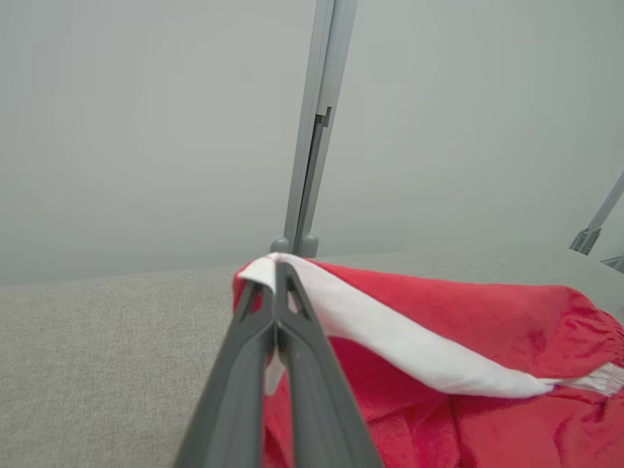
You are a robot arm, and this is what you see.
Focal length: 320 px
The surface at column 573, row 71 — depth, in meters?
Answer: It's about 0.73 meters away.
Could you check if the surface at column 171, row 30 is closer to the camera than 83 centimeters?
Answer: yes
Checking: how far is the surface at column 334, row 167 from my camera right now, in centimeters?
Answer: About 65 centimeters from the camera.
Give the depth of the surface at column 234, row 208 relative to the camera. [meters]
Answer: The surface at column 234, row 208 sits about 0.59 meters away.
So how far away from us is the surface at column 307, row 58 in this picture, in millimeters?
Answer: It's 522 millimeters away.
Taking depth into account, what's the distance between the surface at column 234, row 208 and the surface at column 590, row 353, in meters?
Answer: They're about 0.51 meters apart.
